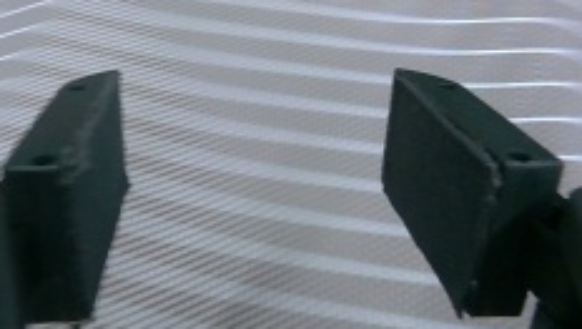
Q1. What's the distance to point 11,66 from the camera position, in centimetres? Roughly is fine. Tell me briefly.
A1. 19 centimetres, roughly.

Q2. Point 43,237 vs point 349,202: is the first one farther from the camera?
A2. nope

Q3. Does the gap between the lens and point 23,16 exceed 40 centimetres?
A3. nope

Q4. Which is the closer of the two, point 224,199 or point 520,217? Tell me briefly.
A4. Point 520,217.

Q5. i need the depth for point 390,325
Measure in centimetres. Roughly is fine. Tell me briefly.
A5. Around 17 centimetres.

